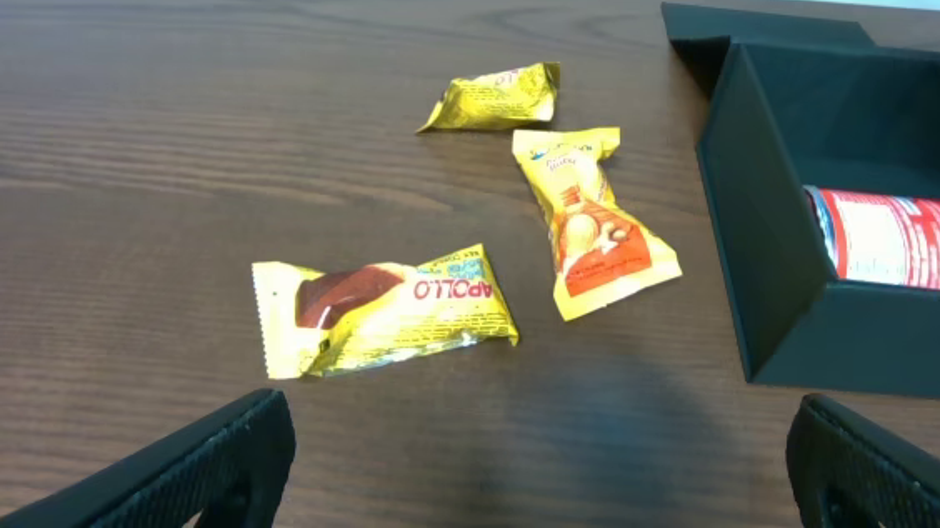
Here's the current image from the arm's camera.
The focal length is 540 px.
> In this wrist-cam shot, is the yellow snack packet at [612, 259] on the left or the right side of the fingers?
right
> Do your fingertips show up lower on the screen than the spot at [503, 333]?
yes
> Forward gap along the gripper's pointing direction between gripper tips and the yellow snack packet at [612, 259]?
16.9 centimetres
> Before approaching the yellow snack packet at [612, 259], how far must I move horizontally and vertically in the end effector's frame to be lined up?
right: 3.9 centimetres and down: 6.2 centimetres
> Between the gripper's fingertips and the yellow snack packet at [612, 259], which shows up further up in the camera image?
the yellow snack packet at [612, 259]
